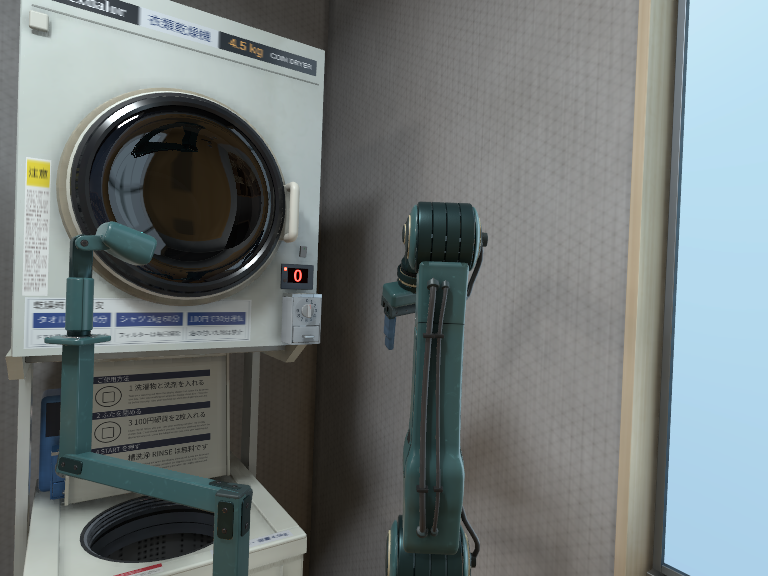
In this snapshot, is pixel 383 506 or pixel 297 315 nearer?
pixel 297 315

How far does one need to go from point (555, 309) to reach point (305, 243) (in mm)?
573

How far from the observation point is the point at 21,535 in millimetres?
1144

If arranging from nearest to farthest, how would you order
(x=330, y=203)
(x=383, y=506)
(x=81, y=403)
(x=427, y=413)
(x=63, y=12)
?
1. (x=427, y=413)
2. (x=81, y=403)
3. (x=63, y=12)
4. (x=383, y=506)
5. (x=330, y=203)

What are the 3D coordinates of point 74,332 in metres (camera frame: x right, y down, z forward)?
(-0.424, 0.061, 0.666)

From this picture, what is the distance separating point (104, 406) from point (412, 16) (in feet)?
4.546

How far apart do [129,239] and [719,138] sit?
975mm

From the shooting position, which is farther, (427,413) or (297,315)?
(297,315)

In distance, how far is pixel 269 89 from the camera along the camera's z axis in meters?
1.072

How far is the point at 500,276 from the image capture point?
1145mm

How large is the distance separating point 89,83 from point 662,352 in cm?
116.6

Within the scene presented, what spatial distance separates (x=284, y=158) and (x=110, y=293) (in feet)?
1.499

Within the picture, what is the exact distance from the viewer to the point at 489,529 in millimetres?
1155

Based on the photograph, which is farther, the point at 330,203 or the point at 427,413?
the point at 330,203

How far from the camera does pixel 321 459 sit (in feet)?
6.255

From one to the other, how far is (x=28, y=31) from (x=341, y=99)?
3.715ft

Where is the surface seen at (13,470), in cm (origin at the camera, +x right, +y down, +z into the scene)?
(-109.4, 53.9, 143.6)

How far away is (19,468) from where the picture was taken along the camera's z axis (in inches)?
44.80

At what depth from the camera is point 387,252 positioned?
155.1 centimetres

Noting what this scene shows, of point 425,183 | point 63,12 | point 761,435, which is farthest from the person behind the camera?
point 425,183

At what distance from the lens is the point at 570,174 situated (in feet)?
3.256

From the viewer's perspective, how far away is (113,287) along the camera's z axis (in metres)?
0.919

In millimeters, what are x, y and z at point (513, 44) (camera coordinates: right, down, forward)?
(301, -566, 1129)
